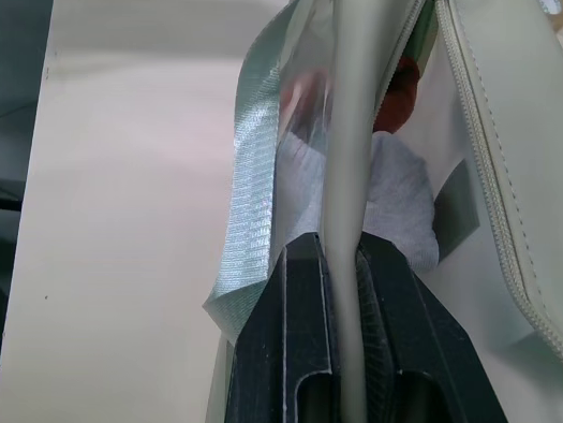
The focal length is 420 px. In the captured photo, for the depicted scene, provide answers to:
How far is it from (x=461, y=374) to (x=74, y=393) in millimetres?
183

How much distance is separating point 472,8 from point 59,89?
255 mm

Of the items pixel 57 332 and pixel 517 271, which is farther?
pixel 57 332

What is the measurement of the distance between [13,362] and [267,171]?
14.4 centimetres

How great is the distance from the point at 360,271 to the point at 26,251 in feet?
0.65

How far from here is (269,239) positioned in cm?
13.6

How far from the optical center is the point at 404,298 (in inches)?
2.59

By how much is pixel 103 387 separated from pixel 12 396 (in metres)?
0.04

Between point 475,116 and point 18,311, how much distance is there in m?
0.21

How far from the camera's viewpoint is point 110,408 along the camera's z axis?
0.609ft

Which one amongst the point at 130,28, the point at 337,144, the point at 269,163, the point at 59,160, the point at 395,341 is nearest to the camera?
the point at 395,341

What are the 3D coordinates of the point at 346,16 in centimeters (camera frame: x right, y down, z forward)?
(1.4, -4.0, 8.8)

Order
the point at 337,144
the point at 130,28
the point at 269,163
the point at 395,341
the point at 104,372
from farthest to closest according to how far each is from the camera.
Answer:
the point at 130,28 → the point at 104,372 → the point at 269,163 → the point at 337,144 → the point at 395,341

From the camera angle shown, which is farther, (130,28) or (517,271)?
(130,28)

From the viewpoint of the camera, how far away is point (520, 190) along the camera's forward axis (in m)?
0.09

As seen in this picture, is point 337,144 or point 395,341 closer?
point 395,341

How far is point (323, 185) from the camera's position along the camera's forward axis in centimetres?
8.3

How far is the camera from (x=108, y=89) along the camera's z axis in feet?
0.94

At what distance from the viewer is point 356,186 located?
3.15 inches

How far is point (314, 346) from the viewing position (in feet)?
0.20

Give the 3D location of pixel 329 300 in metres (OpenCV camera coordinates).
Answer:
(0.008, 0.014, 0.068)

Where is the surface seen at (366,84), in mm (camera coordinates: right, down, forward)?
(17, -25, 83)

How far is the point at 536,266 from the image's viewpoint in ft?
0.26
